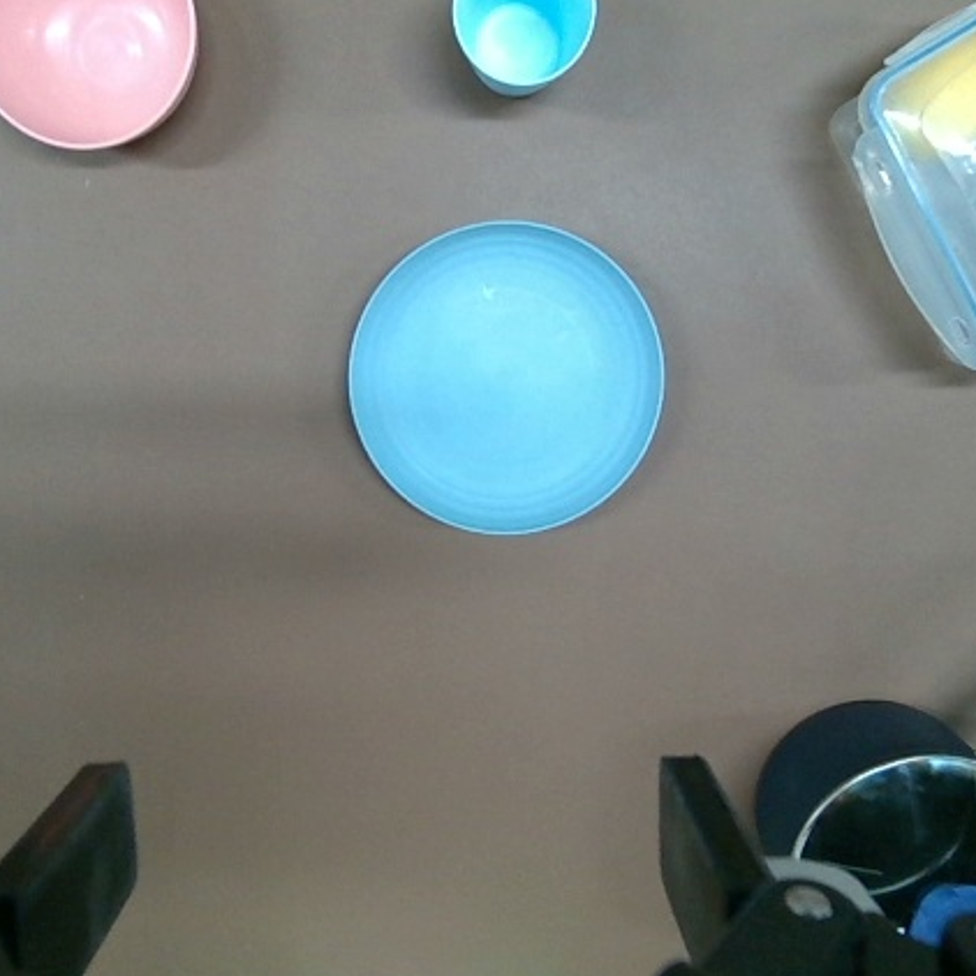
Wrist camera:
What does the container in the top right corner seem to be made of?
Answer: It seems to be made of clear plastic.
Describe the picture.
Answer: A gripper's dark jaws reach over a brownish-grey surface holding a blue plate, a blue cup, a pink bowl, a clear container with something yellow in it, and a dark round item with a glass next to or on it.
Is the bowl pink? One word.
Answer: Yes
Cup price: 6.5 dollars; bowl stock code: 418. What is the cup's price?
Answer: 6.5 dollars
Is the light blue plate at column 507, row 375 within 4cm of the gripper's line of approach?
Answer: No.
